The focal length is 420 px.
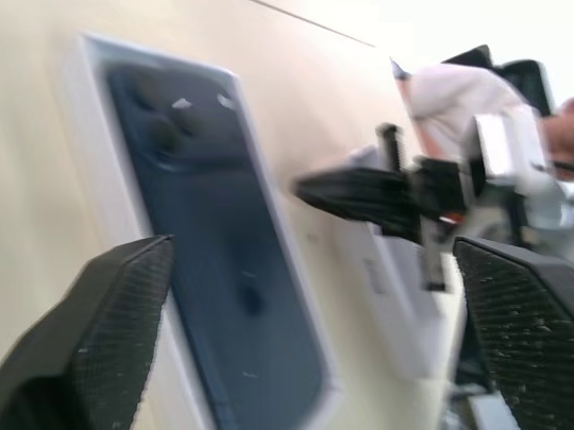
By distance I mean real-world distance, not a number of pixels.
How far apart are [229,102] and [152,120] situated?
0.215ft

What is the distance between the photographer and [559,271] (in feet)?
0.242

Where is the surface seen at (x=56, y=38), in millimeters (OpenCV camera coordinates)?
(-89, -69, 158)

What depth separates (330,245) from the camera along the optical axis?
0.304 meters

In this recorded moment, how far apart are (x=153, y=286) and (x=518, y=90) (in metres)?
1.192

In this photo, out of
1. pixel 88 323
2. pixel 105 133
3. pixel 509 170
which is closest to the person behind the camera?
pixel 88 323

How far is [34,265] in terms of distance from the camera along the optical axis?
0.417 feet

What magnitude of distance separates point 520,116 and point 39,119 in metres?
0.218

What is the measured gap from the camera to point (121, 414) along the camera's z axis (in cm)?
7.0

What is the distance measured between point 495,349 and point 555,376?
0.017 m

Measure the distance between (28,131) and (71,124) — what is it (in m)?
0.016

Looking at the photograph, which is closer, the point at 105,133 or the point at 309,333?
the point at 105,133

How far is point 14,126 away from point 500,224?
231mm

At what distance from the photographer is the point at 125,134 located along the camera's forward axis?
0.515 feet

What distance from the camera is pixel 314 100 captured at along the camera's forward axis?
0.369 meters

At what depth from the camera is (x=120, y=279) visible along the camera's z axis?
0.071 meters

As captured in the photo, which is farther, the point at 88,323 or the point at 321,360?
the point at 321,360

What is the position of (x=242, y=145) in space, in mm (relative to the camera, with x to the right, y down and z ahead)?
(-24, -37, 225)

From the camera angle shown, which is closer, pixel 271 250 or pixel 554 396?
pixel 554 396

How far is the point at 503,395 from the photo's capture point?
82 mm

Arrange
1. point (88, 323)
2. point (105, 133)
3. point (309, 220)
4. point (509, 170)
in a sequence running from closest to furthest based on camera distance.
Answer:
1. point (88, 323)
2. point (105, 133)
3. point (509, 170)
4. point (309, 220)

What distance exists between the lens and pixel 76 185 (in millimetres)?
147

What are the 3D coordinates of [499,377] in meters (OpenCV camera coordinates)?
(0.042, 0.032, 0.083)
